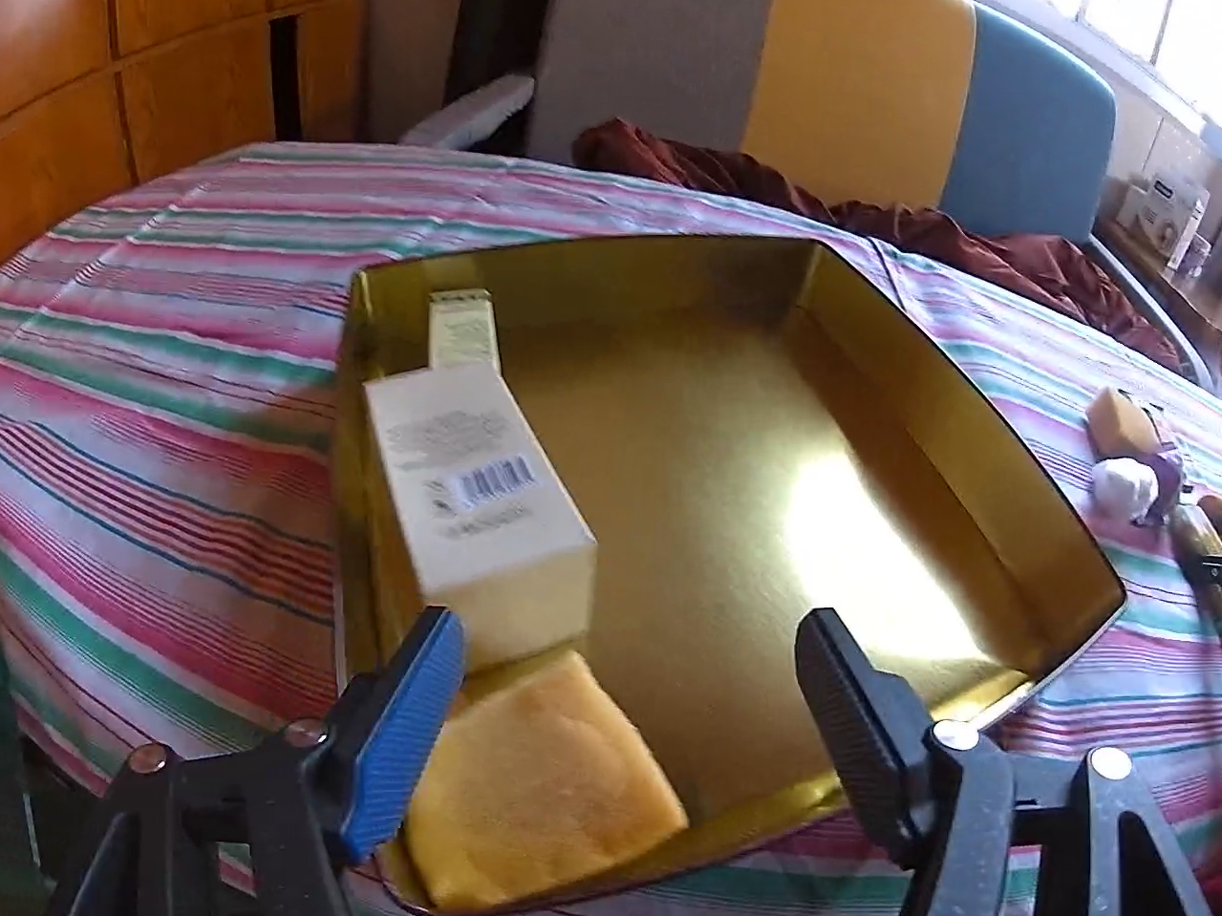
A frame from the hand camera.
**For a two-finger grasp, how wide is the white carton at (500,545)?
[1] 1.9 inches
[2] 0.8 inches
[3] 1.2 inches**
[1]

**So how far away from us is the white carton at (500,545) in this picture?
[1] 3.7 inches
[2] 9.9 inches
[3] 6.1 inches**
[3]

